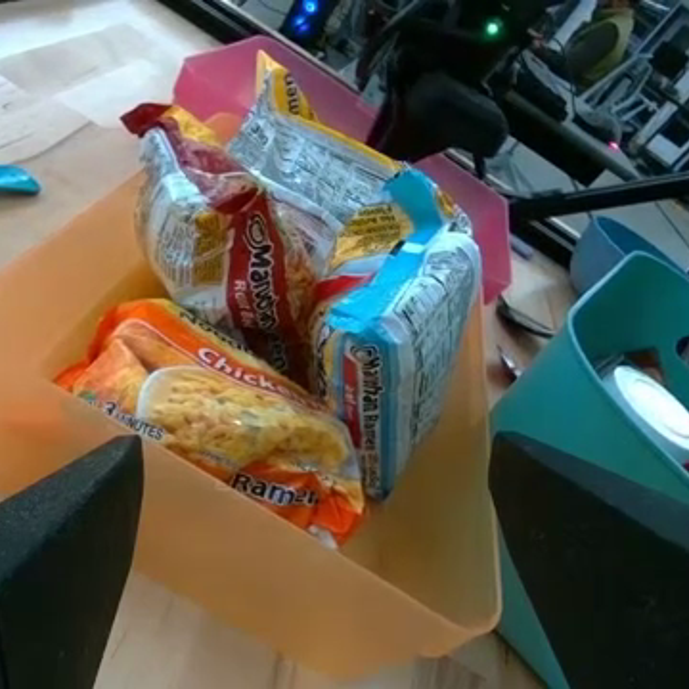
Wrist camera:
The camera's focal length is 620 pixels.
What's the approach distance from the fingertips to the orange bin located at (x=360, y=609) in inches? 2.1
The orange bin, left or right of the fingertips, and how much in inches? right 0.8
how far is the orange bin off the gripper line vertically in the hand cam
[inches] down 3.3
